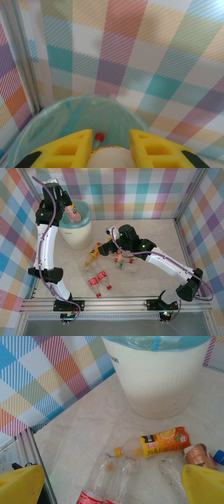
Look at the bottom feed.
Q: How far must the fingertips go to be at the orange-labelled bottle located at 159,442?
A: Approximately 0.296 meters
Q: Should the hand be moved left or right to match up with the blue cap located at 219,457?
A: Right
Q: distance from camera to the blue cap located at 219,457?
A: Approximately 0.315 meters
